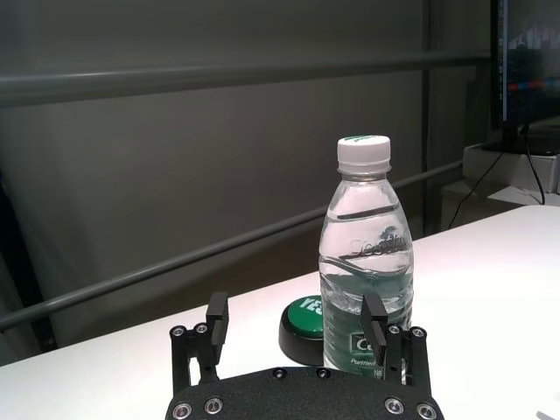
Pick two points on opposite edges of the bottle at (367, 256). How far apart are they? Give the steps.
Physical size ≈ 6.0 cm
Edge pixels: (319, 256), (412, 256)
Size in the image = 412 - 319 = 93 px
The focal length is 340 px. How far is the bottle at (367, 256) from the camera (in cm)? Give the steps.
Depth = focal length · physical size / size in the image = 340 · 6.0 / 93 = 21.9 cm
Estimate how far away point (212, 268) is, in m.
0.942
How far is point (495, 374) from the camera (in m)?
0.298
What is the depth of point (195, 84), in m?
0.596
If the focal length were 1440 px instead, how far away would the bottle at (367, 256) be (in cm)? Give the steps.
Depth = focal length · physical size / size in the image = 1440 · 6.0 / 93 = 92.9 cm
